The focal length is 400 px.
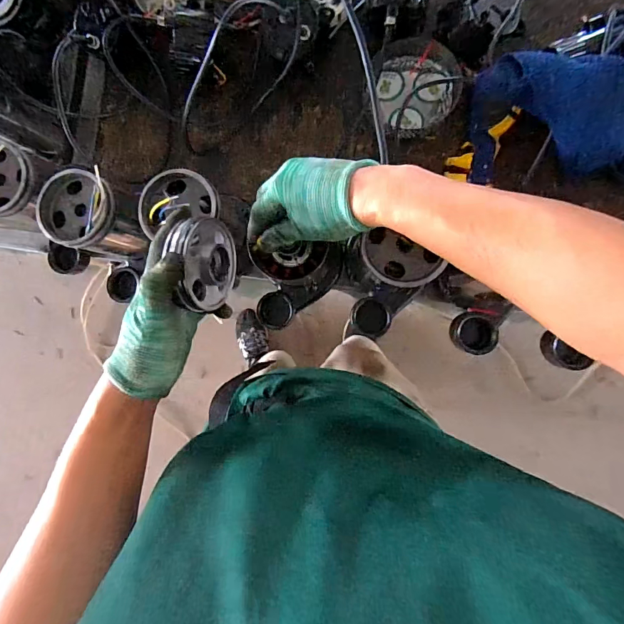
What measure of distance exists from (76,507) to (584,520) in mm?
344

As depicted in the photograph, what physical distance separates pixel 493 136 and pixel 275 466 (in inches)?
20.86

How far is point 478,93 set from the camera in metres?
0.55

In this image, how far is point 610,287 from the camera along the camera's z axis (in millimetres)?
266

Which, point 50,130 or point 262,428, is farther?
point 50,130

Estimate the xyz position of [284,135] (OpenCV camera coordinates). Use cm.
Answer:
(-4.6, -28.1, 60.7)

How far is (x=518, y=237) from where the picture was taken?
0.938 ft

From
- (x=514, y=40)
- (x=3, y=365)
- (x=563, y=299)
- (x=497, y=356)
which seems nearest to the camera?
(x=563, y=299)

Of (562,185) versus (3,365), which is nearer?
(562,185)

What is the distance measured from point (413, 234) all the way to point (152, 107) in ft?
1.69

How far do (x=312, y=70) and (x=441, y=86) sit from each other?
7.73 inches

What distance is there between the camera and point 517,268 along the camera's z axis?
298mm

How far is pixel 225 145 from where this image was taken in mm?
615

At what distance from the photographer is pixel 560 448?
1124 millimetres

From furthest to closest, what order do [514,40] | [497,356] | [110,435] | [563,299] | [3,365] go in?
[3,365] > [497,356] > [514,40] > [110,435] > [563,299]

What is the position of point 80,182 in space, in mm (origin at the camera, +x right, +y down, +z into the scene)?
(-281, -158, 452)

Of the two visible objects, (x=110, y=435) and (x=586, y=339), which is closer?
(x=586, y=339)

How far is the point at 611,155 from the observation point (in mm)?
537

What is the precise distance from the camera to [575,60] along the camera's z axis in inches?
19.24

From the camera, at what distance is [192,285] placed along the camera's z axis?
1.153 ft

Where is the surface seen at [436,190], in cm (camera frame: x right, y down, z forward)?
(9.5, -9.6, 31.1)

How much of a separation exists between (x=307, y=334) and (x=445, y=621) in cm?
120.6

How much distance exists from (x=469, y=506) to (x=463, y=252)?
16.8 centimetres
